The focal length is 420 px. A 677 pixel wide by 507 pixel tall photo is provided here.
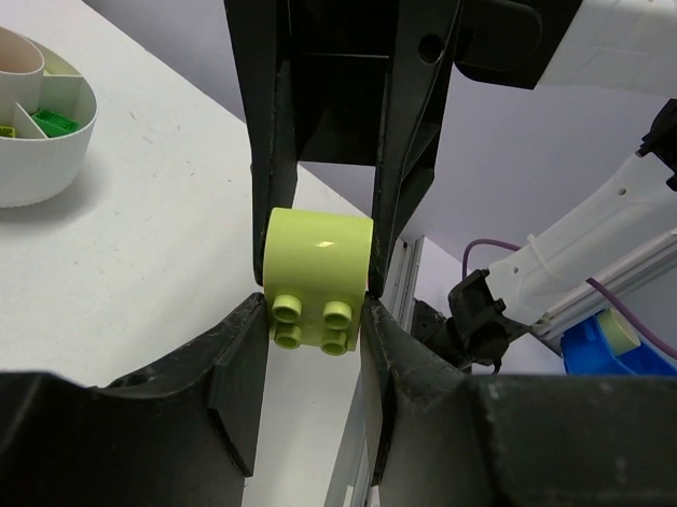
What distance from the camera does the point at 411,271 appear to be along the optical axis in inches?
27.22

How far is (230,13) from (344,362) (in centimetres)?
40.1

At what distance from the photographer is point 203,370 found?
80 mm

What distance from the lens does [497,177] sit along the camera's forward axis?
2.286 feet

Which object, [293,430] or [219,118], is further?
[219,118]

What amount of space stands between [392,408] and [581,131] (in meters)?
0.691

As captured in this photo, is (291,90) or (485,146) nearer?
(291,90)

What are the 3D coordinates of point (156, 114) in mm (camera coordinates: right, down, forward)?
(-246, -189, 568)

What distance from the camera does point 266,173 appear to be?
0.462 feet

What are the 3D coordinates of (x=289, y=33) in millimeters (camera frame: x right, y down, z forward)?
(-18, -80, 153)

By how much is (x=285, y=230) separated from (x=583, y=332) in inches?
32.43

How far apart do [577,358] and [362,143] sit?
0.757 m

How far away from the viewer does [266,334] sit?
13.8 centimetres

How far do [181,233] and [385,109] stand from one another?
0.375 meters

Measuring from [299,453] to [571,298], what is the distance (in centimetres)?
60.0

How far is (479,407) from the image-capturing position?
0.127 ft

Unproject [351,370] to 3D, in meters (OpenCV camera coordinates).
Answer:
(0.015, 0.133, 0.479)

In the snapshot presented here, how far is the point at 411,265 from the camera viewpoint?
0.709 meters

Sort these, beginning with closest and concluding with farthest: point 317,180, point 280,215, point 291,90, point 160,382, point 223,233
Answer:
point 160,382 → point 280,215 → point 291,90 → point 223,233 → point 317,180

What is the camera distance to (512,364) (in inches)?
26.91

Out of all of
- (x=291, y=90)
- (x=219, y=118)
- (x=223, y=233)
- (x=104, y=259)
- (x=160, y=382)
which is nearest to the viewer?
(x=160, y=382)

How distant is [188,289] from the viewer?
42.0 cm

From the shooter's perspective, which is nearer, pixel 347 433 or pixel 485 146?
pixel 347 433
